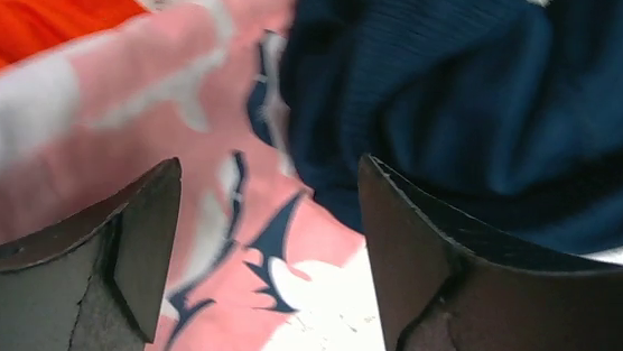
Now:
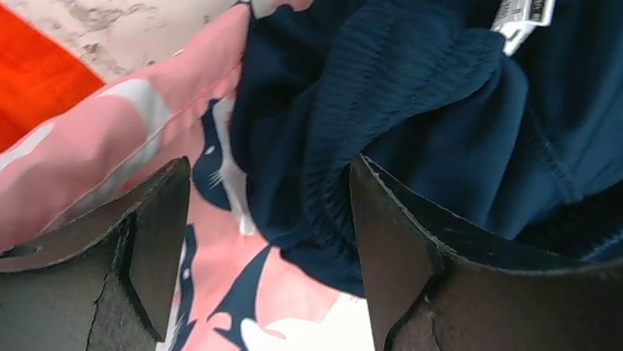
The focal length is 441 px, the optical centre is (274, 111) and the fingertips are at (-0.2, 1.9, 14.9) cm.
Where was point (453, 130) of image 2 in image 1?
[480, 64]
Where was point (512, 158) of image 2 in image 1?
[535, 97]
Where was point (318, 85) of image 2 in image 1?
[361, 22]
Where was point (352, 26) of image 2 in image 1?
out of view
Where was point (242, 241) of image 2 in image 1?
[279, 179]
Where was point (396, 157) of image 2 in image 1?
[427, 90]
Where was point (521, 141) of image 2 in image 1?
[544, 82]
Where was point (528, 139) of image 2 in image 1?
[551, 79]
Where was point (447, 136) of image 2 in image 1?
[474, 69]
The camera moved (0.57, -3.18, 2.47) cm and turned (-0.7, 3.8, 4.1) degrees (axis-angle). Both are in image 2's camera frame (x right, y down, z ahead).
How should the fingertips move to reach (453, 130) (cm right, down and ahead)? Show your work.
Same point in image 1: (480, 64)
Lens distortion: small
Corrected for the turn = (480, 64) rotated by (0.7, -3.8, -4.1) degrees = (442, 47)
Parallax in y = 47 - 130 = -83 px
Pixels from centre = 47 - 111 = -64 px
Depth = (focal length * move down - pixels from centre * move ahead) / parallax = (441 * (-3.18) - (-64) * 2.47) / (-83) = (-1402.38 - (-158.08)) / (-83) = -1244.3 / (-83) = 15.0 cm
Right of the camera = (x - centre x) * depth / focal length = (453 - 274) * 15.0 / 441 = 6.1 cm
Down from the camera = (y - centre y) * depth / focal length = (130 - 111) * 15.0 / 441 = 0.6 cm
Offset = (right, down, depth) - fingertips = (6.1, 0.6, 15.0) - (-0.2, 1.9, 14.9) = (6.3, -1.3, 0.1) cm
If I closed now, would that point be between the fingertips? no
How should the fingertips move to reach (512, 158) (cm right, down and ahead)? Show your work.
Same point in image 1: (535, 97)
Lens distortion: small
Corrected for the turn = (535, 97) rotated by (0.7, -3.8, -4.1) degrees = (495, 75)
Parallax in y = 75 - 158 = -83 px
Pixels from centre = 75 - 111 = -36 px
Depth = (focal length * move down - pixels from centre * move ahead) / parallax = (441 * (-3.18) - (-36) * 2.47) / (-83) = (-1402.38 - (-88.92)) / (-83) = -1313.46 / (-83) = 15.8 cm
Right of the camera = (x - centre x) * depth / focal length = (512 - 274) * 15.8 / 441 = 8.5 cm
Down from the camera = (y - centre y) * depth / focal length = (158 - 111) * 15.8 / 441 = 1.7 cm
Offset = (right, down, depth) - fingertips = (8.5, 1.7, 15.8) - (-0.2, 1.9, 14.9) = (8.7, -0.2, 0.9) cm
If I closed now, would that point be between the fingertips? no
